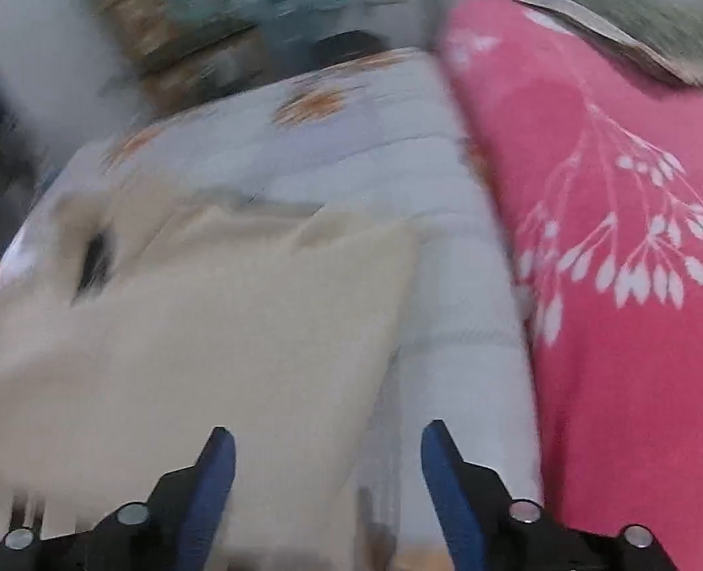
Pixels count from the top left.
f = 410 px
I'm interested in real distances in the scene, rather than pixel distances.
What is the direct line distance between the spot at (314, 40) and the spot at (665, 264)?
179.3cm

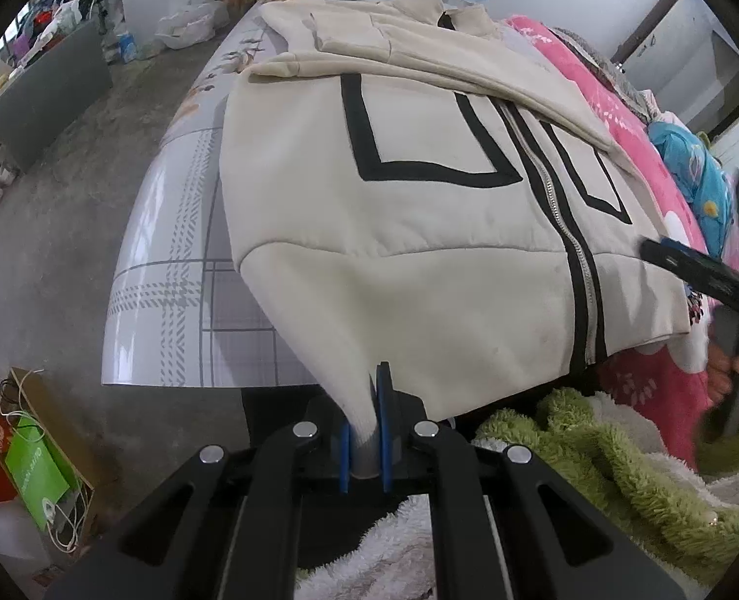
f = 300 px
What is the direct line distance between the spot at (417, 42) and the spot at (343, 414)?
33.8cm

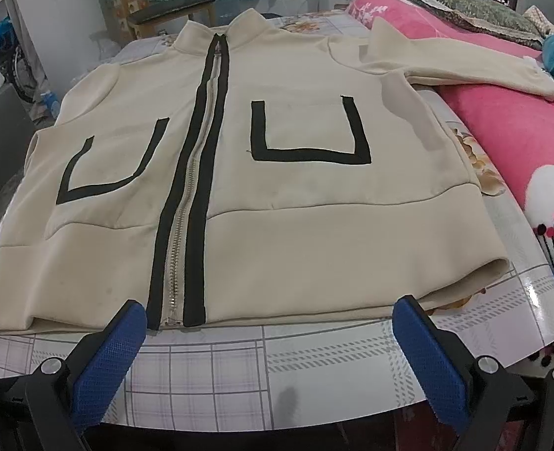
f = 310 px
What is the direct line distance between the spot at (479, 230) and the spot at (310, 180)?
14.8cm

